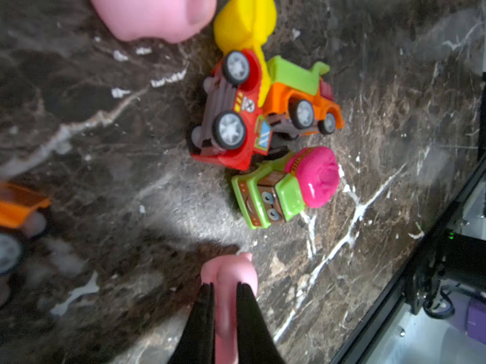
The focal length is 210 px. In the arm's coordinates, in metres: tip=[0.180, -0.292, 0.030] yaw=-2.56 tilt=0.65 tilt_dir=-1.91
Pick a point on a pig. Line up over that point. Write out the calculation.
Pig: pixel (228, 267)
Where the gripper would land: (226, 292)
Error right in the image ≈ 0.000 m
Error up in the image ≈ 0.012 m
Image right, in the arm's axes = (cos(yaw), sin(yaw)) = (cos(-2.56), sin(-2.56)) = (-0.836, -0.549)
Image up, in the arm's axes = (-sin(yaw), cos(yaw)) = (0.549, -0.836)
Move = error right × image right + error up × image up = 0.000 × (-0.836, -0.549) + 0.012 × (0.549, -0.836) = (0.007, -0.010) m
New position = tip + move = (0.180, -0.292) + (0.007, -0.010) = (0.187, -0.302) m
Distance to move = √(0.007² + (-0.010)²) = 0.012 m
Lined up to begin with (within 0.02 m)? 0.012 < 0.02, so yes
